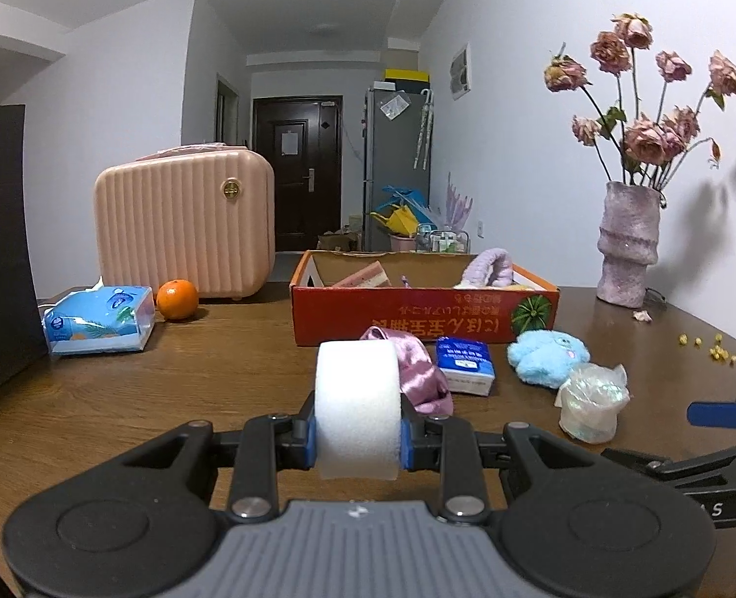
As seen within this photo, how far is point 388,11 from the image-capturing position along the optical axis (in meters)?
2.721

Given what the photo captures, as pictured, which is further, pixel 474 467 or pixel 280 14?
pixel 280 14

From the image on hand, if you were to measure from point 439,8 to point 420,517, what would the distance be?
344.5 cm

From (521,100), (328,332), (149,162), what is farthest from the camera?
(521,100)

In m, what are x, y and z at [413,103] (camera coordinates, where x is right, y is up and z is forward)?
(0.399, 1.688, 2.821)

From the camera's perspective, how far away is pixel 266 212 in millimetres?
552

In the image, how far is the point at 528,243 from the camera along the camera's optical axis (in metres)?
1.444

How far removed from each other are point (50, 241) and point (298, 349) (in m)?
3.466

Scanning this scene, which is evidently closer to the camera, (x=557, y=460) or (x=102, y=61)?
(x=557, y=460)

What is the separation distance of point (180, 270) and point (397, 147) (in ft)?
9.111

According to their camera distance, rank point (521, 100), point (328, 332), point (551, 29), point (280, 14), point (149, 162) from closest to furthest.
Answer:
point (328, 332) < point (149, 162) < point (551, 29) < point (521, 100) < point (280, 14)

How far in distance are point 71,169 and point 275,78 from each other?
2904 mm

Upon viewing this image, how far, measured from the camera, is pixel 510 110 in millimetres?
1482

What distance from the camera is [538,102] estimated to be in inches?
48.18

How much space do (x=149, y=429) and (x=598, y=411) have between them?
35.4 cm

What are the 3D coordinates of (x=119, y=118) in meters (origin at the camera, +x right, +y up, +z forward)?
(-1.971, 1.467, 2.165)

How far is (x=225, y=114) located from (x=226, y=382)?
4.134 m

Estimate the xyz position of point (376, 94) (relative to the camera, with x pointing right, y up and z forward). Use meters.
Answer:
(0.076, 1.740, 2.779)

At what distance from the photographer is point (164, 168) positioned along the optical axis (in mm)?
471

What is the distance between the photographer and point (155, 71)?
2.095 metres

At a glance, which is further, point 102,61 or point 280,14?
point 280,14

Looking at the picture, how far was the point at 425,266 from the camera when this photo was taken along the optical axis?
628mm

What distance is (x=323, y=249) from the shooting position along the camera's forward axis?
4359 millimetres
